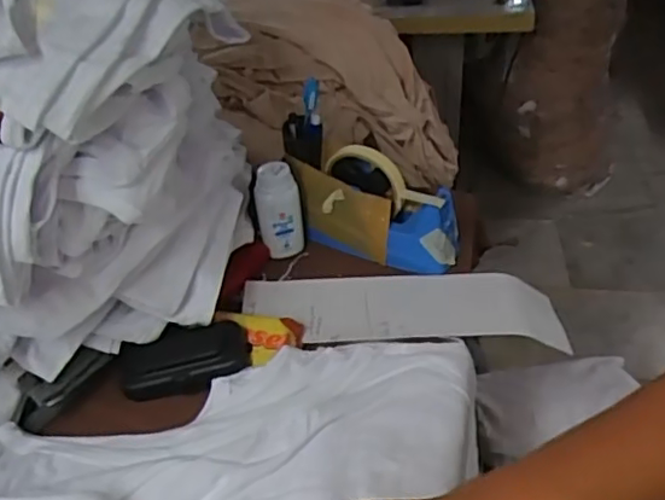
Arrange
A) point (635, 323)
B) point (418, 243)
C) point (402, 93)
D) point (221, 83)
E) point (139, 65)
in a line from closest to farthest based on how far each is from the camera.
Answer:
1. point (139, 65)
2. point (418, 243)
3. point (221, 83)
4. point (402, 93)
5. point (635, 323)

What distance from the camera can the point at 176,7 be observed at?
0.443 metres

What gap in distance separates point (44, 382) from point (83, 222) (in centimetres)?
15.4

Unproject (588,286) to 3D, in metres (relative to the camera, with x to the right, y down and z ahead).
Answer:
(0.684, 0.098, 1.809)

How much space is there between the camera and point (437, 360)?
58.5 cm

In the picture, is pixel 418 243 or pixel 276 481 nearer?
pixel 276 481

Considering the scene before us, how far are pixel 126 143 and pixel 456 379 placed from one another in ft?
1.075

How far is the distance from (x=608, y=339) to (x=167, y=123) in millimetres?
1449

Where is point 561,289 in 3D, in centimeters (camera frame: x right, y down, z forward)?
(60.0, 10.3, 177.0)

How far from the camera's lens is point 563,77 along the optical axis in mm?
1780

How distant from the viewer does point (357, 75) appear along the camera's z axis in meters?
0.844

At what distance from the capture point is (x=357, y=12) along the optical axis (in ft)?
2.955

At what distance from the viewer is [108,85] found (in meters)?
0.418

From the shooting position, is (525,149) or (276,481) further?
(525,149)

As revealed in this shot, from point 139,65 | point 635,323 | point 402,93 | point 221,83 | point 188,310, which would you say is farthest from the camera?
point 635,323

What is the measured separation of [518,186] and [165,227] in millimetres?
1696

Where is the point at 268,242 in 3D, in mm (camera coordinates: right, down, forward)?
(-66, -8, 696)

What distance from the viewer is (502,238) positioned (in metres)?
1.901

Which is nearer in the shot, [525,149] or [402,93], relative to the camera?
[402,93]

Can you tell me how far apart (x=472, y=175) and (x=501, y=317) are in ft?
4.720

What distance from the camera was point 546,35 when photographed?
5.401 feet

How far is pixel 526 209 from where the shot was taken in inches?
79.27

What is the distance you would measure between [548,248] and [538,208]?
16.6cm
